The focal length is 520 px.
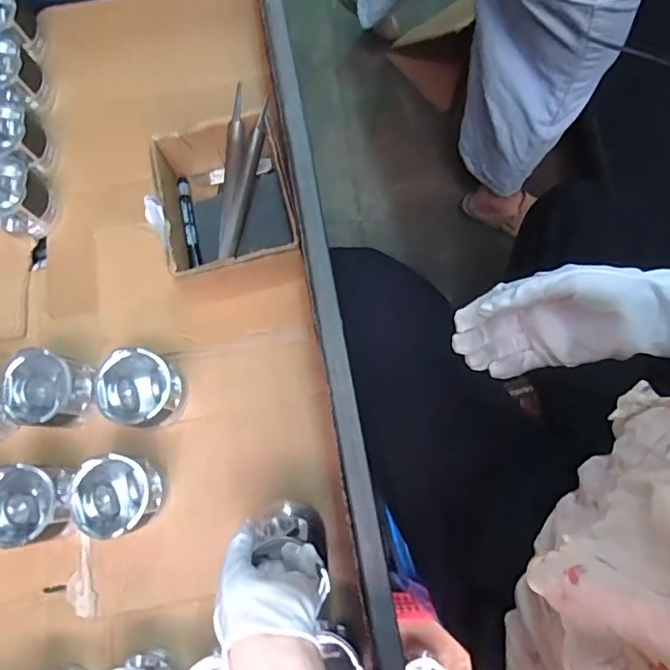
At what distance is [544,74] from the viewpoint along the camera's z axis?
2.439 feet

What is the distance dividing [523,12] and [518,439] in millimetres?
505

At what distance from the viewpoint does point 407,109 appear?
124.0 centimetres

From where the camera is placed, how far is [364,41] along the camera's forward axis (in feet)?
4.176

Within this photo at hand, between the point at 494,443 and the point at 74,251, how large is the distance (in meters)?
0.588

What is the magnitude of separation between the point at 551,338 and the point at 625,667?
0.274 m

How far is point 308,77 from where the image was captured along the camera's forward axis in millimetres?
1193

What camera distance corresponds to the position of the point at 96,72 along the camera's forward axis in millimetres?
745

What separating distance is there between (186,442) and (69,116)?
1.615ft

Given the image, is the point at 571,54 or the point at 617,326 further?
the point at 571,54

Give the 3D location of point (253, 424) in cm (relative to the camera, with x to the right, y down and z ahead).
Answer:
(-9.9, 10.8, 62.3)

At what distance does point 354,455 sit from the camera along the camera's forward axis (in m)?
0.434

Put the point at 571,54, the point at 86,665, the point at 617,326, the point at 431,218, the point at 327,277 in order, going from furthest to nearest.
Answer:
the point at 431,218
the point at 571,54
the point at 86,665
the point at 327,277
the point at 617,326

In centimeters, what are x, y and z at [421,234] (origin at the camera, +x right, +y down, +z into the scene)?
(20.0, -23.2, 119.4)

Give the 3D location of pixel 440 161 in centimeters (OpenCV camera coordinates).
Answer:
(24.7, -40.6, 121.2)

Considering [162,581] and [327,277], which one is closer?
[327,277]

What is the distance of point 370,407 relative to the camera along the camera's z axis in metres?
0.575

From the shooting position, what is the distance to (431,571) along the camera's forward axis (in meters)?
0.525

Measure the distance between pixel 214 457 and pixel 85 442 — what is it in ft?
0.546

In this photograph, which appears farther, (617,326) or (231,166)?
(231,166)

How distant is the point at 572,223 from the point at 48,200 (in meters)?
0.768

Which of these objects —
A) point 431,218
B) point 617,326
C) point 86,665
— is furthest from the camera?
point 431,218

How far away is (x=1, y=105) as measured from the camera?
665 millimetres
